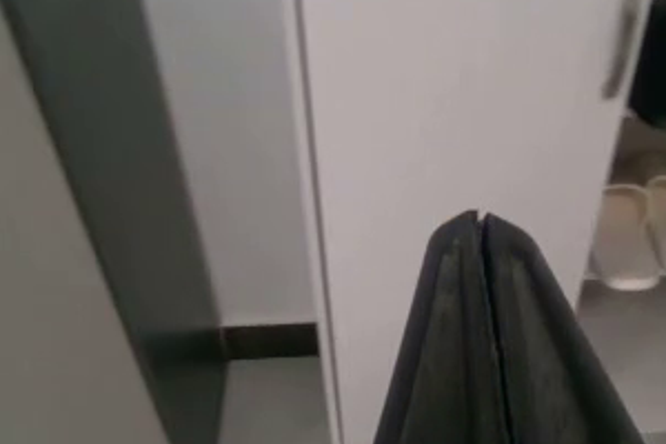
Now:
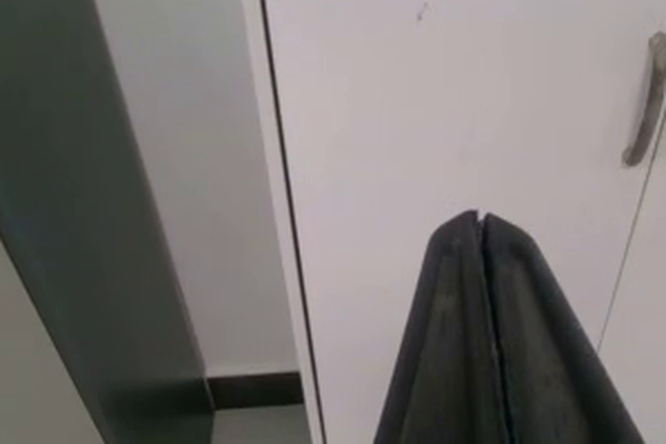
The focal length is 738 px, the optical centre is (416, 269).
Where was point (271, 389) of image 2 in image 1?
[286, 340]
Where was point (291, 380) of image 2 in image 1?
[307, 331]
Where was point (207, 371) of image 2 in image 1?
[224, 321]
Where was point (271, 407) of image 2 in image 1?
[284, 358]
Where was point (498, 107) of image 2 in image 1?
[491, 41]
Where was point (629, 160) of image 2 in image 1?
[607, 94]
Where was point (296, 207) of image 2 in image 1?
[315, 130]
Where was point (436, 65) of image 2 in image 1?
[437, 1]
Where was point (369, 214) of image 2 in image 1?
[378, 138]
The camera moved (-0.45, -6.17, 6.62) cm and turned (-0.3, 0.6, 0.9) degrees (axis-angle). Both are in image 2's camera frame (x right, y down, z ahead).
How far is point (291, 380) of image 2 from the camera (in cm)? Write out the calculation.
Same point in image 1: (307, 331)
Lens distortion: small
Without the rotation = (307, 331) rotated by (0.3, -0.6, -0.9) degrees = (300, 329)
Parallax in y = 329 - 380 = -51 px
Pixels from centre = 329 - 269 = 60 px
Depth = (focal length * move down - pixels from centre * move ahead) / parallax = (738 * (-6.17) - 60 * 6.62) / (-51) = (-4553.46 - 397.2) / (-51) = -4950.66 / (-51) = 97.1 cm
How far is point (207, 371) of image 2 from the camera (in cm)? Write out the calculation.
Same point in image 1: (224, 321)
Lens distortion: small
Without the rotation = (224, 321) rotated by (0.3, -0.6, -0.9) degrees = (217, 320)
Parallax in y = 320 - 371 = -51 px
Pixels from centre = 320 - 269 = 51 px
Depth = (focal length * move down - pixels from centre * move ahead) / parallax = (738 * (-6.17) - 51 * 6.62) / (-51) = (-4553.46 - 337.62) / (-51) = -4891.08 / (-51) = 95.9 cm
